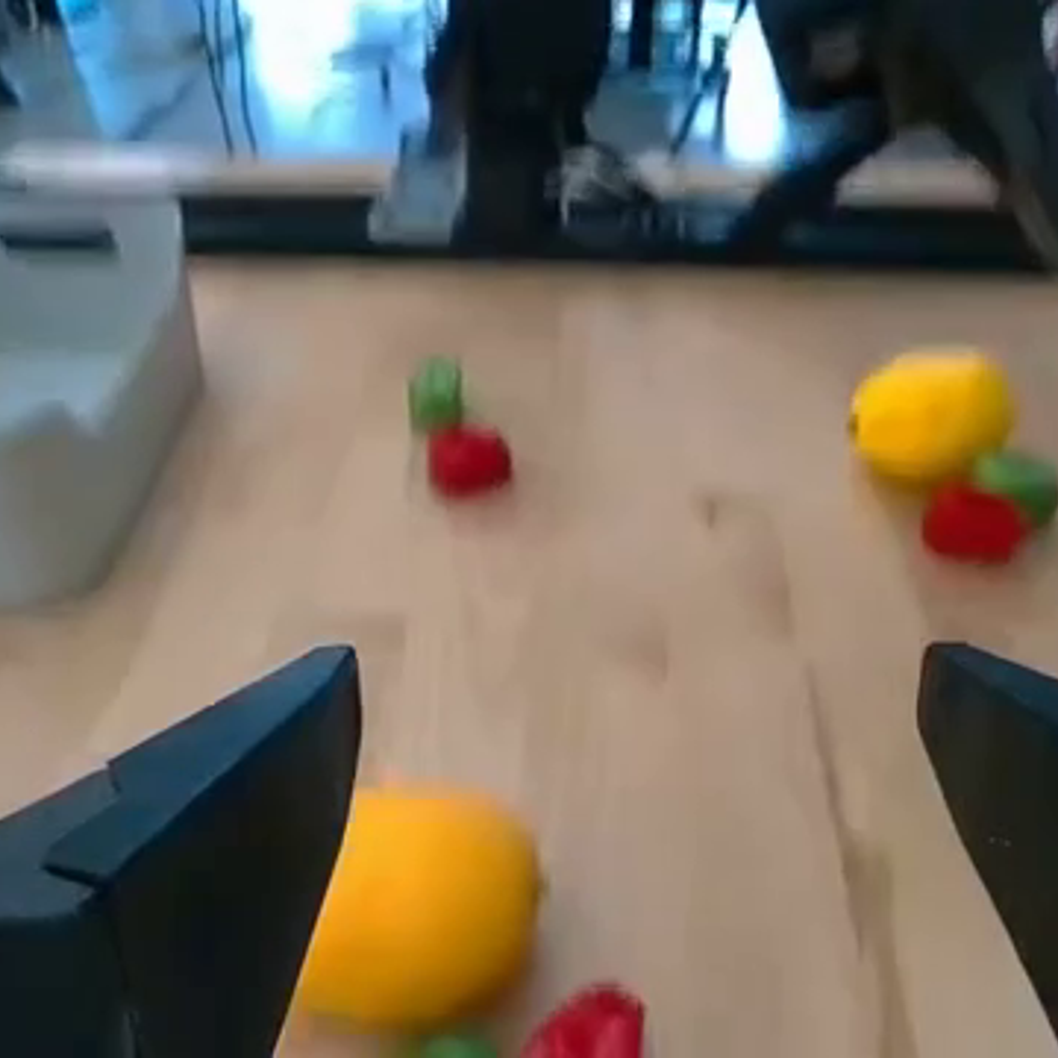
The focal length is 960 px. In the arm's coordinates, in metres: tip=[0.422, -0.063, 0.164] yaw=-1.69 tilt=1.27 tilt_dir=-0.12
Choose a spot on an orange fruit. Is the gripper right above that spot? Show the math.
Orange fruit: pixel (421, 894)
Where the gripper would land: below the picture
Error right in the picture: about -0.039 m
Error up in the picture: about 0.046 m
Picture right, in the arm's axes = (cos(yaw), sin(yaw)) = (cos(-1.69), sin(-1.69)) = (-0.119, -0.993)
Picture up, in the arm's axes = (-sin(yaw), cos(yaw)) = (0.993, -0.119)
Move = error right * picture right + error up * picture up = -0.039 * (-0.119, -0.993) + 0.046 * (0.993, -0.119) = (0.050, 0.033) m
New position = tip + move = (0.422, -0.063) + (0.050, 0.033) = (0.472, -0.030) m
Distance to move = sqrt(0.050^2 + 0.033^2) = 0.060 m
Lined up (within 0.02 m)? 0.060 >= 0.02, so no
